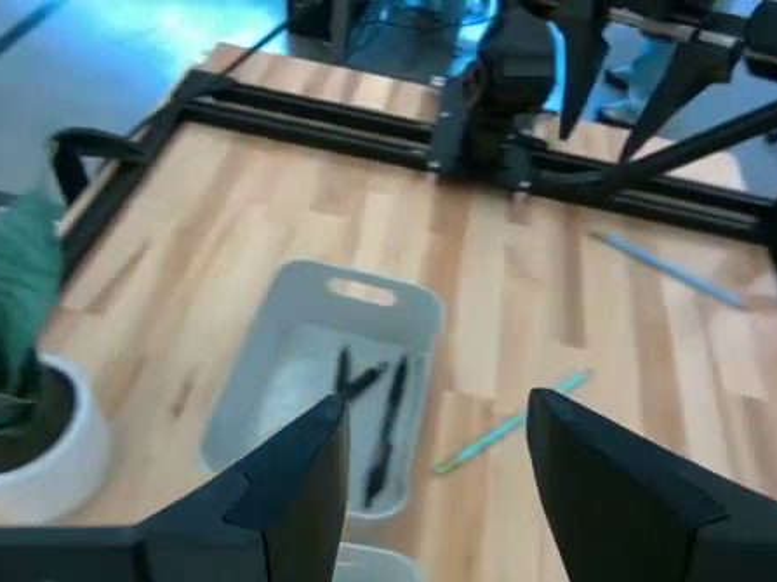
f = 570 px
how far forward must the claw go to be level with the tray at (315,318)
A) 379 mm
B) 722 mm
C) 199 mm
A
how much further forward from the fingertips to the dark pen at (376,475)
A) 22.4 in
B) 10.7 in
B
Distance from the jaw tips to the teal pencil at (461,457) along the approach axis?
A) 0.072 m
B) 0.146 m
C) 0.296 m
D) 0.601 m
C
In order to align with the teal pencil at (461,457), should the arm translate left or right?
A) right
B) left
A
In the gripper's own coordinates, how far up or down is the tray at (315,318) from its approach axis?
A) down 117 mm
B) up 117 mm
A
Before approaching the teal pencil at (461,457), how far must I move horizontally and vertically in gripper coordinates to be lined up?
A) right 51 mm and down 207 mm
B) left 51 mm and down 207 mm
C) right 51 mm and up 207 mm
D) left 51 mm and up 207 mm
A
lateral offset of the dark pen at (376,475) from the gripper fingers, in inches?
Left 0.7 in.
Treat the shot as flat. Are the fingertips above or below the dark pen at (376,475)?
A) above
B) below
A
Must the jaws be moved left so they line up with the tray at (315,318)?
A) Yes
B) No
A
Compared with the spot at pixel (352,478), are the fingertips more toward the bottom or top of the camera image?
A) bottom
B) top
B
